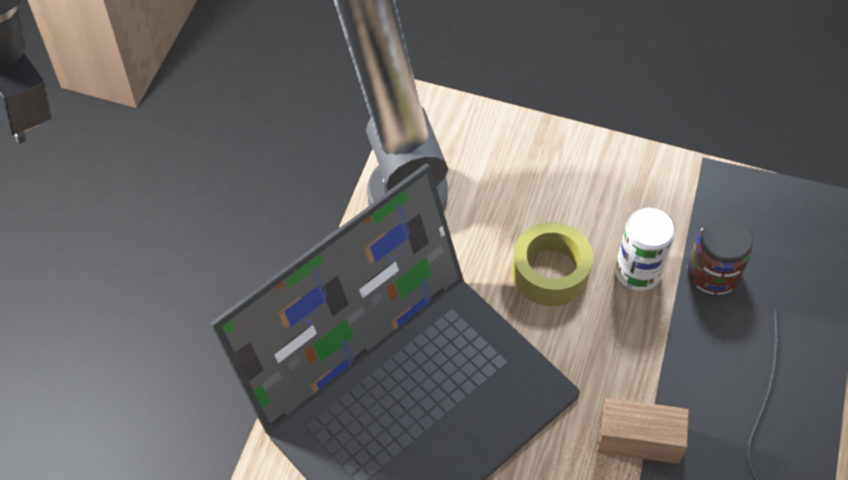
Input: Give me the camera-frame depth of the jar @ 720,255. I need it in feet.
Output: 5.7 feet.
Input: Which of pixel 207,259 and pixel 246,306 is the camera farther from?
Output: Pixel 207,259.
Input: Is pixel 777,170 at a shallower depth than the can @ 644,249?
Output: No.
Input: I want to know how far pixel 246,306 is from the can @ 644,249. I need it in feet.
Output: 1.8 feet.
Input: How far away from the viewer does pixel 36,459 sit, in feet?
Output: 7.6 feet.
